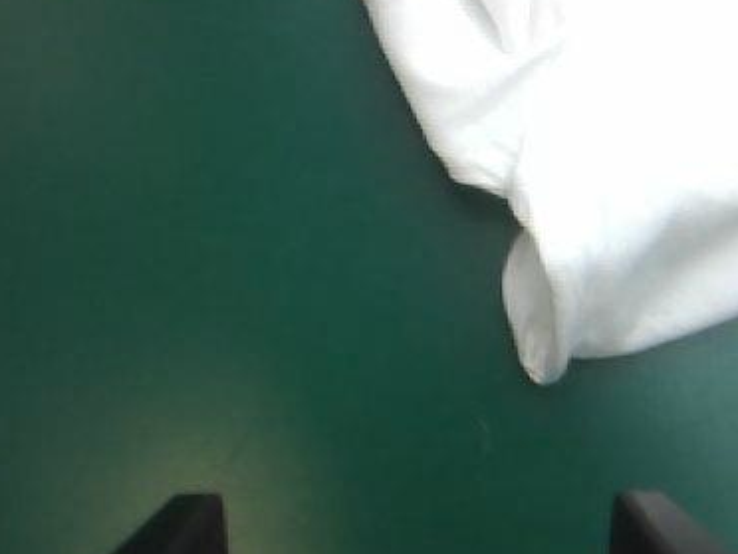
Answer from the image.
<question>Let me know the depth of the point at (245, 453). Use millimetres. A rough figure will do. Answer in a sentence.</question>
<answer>I'd estimate 276 millimetres.</answer>
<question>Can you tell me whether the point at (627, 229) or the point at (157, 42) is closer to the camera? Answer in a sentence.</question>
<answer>The point at (627, 229) is closer.</answer>
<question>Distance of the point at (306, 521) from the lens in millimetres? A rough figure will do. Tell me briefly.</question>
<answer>Approximately 270 millimetres.</answer>
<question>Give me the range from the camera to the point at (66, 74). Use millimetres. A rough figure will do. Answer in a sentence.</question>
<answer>The depth is 299 millimetres.</answer>
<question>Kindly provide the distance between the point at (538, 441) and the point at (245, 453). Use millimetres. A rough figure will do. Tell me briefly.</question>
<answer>roughly 82 millimetres</answer>
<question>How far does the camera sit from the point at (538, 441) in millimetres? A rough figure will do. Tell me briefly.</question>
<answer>262 millimetres, roughly.</answer>
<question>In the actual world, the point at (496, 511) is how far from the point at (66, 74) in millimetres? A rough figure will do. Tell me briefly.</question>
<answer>Looks like 178 millimetres.</answer>
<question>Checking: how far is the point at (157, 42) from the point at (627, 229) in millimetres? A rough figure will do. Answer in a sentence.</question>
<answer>I'd say 148 millimetres.</answer>
